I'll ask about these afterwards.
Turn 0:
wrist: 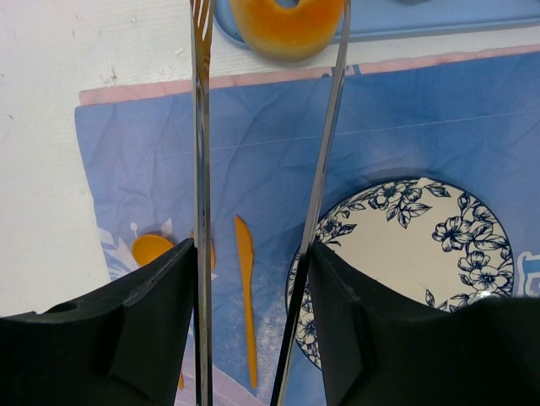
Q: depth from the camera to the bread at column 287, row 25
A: About 8.9 inches.
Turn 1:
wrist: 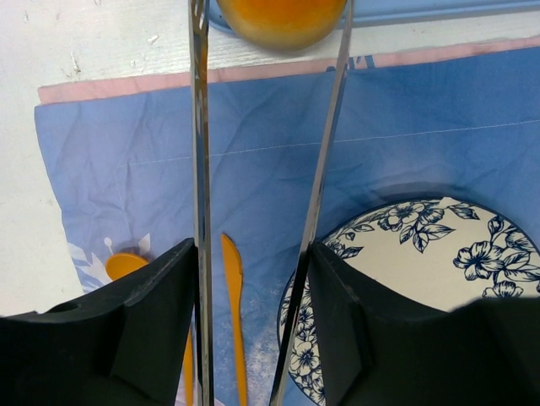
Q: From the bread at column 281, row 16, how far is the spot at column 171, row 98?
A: About 3.8 inches.
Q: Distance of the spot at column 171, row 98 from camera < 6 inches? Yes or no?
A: No.
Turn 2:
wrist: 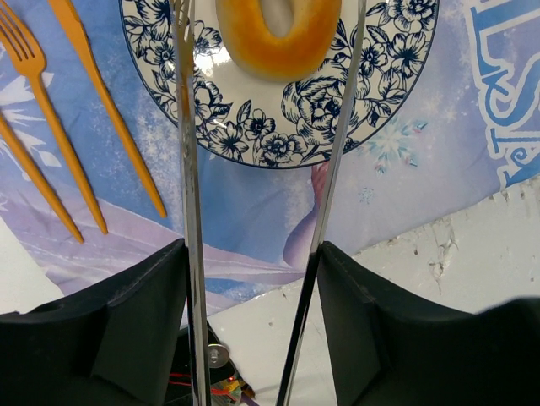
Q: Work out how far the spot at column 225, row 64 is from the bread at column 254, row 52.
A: About 1.6 inches.
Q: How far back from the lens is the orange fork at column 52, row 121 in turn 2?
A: About 9.7 inches.
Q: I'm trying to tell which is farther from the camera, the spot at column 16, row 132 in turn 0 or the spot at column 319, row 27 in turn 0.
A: The spot at column 16, row 132 in turn 0.
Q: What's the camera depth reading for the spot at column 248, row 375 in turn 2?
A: About 13.7 inches.
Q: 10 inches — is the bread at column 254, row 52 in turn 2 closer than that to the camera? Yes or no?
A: Yes.
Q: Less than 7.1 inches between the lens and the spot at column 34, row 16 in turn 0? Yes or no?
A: No.
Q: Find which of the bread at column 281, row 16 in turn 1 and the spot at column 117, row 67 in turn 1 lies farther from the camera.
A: The spot at column 117, row 67 in turn 1.
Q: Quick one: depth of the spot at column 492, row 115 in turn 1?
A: About 9.1 inches.
